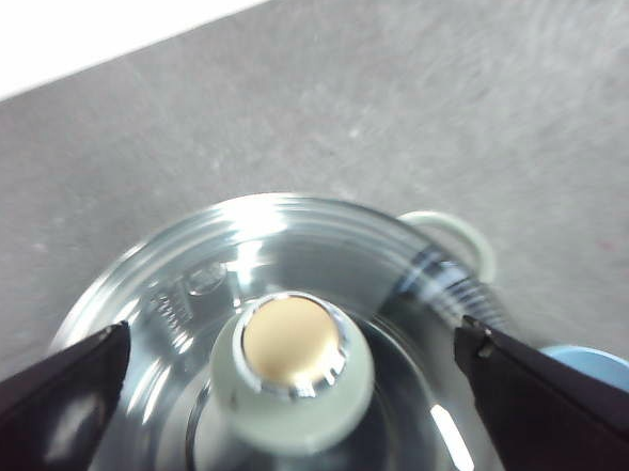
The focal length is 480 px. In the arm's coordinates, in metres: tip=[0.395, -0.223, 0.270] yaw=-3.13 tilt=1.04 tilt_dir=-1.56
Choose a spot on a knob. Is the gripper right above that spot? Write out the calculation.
Knob: at (292, 370)
Where the gripper would land: (298, 428)
Error right in the image ≈ -0.002 m
Error up in the image ≈ 0.014 m
Image right, in the arm's axes = (cos(yaw), sin(yaw)) = (cos(-3.13), sin(-3.13)) = (-1.000, -0.012)
Image up, in the arm's axes = (-sin(yaw), cos(yaw)) = (0.012, -1.000)
Move = error right * image right + error up * image up = -0.002 * (-1.000, -0.012) + 0.014 * (0.012, -1.000) = (0.002, -0.014) m
New position = tip + move = (0.395, -0.223) + (0.002, -0.014) = (0.397, -0.237) m
Length of the move = sqrt(0.002^2 + (-0.014)^2) = 0.014 m
Lined up (within 0.02 m)? 0.014 < 0.02, so yes
